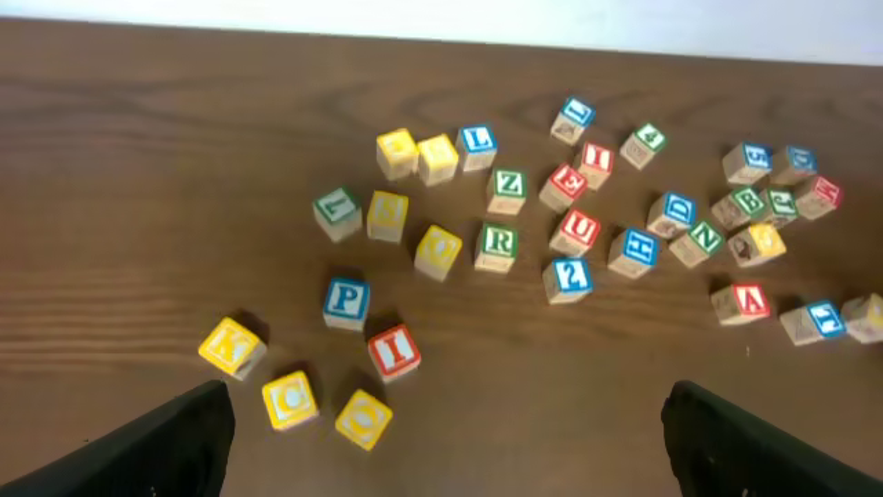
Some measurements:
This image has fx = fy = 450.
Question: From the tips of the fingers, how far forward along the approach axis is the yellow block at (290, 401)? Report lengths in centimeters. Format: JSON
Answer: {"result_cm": 15.6}

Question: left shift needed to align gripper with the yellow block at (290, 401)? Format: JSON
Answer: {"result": true}

